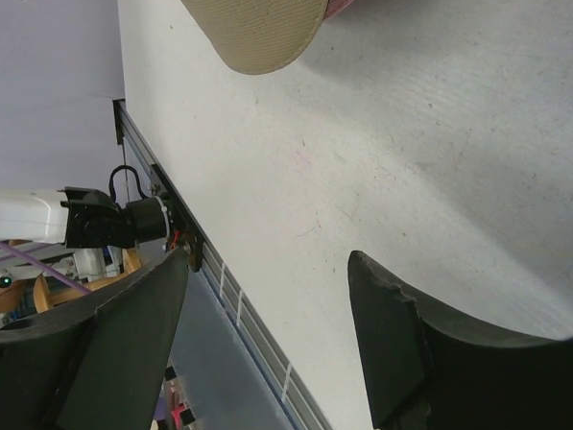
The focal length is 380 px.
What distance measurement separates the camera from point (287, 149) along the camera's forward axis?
0.912ft

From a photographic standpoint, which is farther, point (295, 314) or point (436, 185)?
point (295, 314)

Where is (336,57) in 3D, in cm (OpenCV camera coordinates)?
(2.9, -9.1, 21.6)

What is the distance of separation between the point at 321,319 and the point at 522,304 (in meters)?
0.157

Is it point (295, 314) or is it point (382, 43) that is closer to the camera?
point (382, 43)

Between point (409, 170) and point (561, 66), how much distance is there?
75 mm

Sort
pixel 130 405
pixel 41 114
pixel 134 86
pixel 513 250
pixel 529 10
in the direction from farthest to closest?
1. pixel 41 114
2. pixel 134 86
3. pixel 513 250
4. pixel 529 10
5. pixel 130 405

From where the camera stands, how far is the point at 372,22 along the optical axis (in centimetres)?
18.8

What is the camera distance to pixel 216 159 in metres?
0.393

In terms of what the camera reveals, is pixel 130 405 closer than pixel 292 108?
Yes

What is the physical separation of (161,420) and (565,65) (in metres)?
1.113

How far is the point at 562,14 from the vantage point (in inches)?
4.90

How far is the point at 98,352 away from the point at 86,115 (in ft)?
2.519

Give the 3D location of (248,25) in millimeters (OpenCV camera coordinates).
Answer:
(-14, -70, 137)

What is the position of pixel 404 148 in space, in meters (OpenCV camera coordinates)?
(0.059, -0.033, 0.189)

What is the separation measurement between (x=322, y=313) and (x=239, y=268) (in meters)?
0.142

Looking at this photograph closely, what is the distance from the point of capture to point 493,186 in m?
0.156

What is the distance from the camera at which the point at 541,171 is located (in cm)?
13.9

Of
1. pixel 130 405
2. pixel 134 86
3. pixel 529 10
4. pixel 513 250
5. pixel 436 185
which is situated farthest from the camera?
pixel 134 86

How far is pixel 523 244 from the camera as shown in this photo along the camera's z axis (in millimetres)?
150

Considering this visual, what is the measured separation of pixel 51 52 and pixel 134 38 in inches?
7.46

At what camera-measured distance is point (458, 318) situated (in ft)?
0.272

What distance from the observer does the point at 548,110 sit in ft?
0.438
